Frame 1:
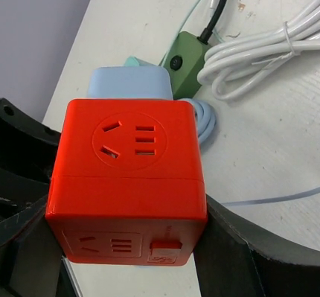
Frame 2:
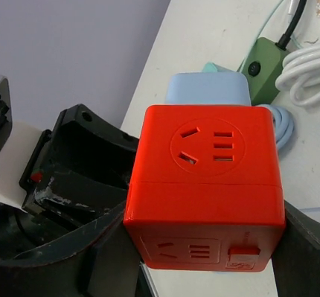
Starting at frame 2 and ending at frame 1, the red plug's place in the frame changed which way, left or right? Left
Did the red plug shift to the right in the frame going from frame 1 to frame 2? Yes
